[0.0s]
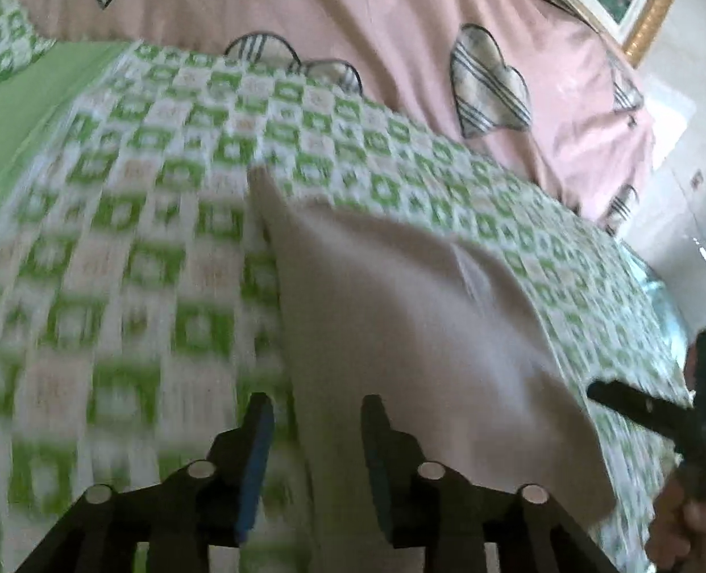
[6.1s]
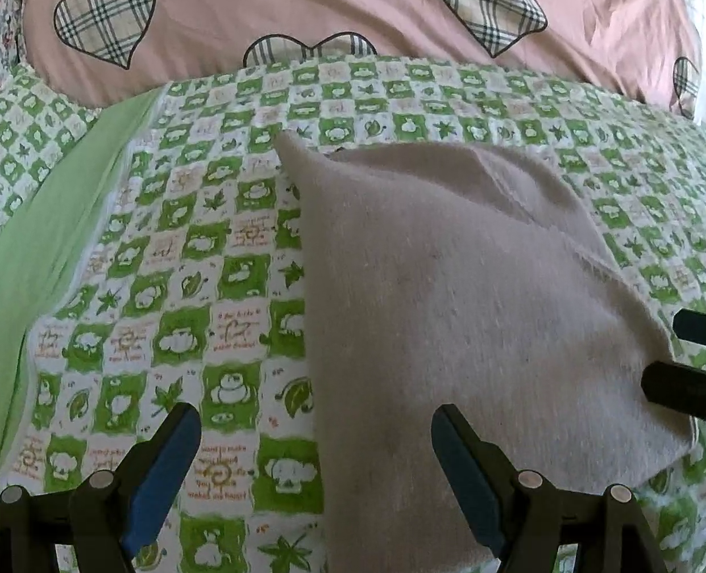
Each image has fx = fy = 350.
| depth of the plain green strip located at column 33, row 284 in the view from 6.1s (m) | 0.254 |
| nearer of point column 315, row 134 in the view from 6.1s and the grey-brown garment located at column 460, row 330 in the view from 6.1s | grey-brown garment located at column 460, row 330 in the view from 6.1s |
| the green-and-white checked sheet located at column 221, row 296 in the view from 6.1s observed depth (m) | 0.245 |
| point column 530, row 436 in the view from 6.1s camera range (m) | 0.139 |
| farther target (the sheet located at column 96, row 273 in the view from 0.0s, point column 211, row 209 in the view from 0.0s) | point column 211, row 209 in the view from 0.0s |
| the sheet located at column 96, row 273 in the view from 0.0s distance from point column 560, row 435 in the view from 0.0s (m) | 0.338 |
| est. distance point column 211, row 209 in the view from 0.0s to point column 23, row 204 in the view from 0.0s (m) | 0.164 |
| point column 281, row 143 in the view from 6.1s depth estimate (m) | 0.271 |
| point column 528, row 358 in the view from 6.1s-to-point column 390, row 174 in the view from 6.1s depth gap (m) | 0.100 |
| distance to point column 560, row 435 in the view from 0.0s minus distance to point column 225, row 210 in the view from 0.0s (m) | -0.057 |
